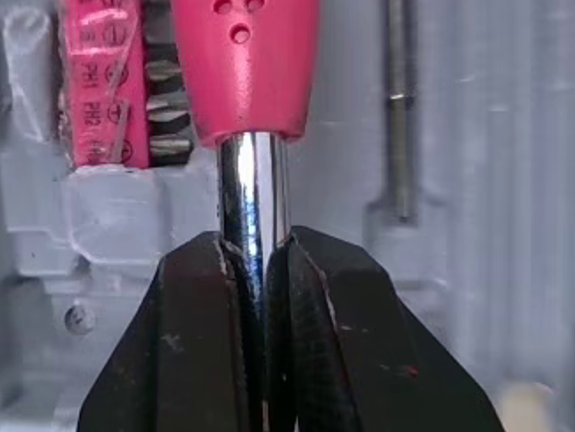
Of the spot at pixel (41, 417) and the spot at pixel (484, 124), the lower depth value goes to the spot at pixel (484, 124).
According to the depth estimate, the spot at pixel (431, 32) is 13 cm from the camera.
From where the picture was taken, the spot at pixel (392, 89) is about 13 cm away.
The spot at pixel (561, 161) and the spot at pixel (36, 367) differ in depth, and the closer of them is the spot at pixel (561, 161).
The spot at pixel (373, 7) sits 13 cm from the camera.
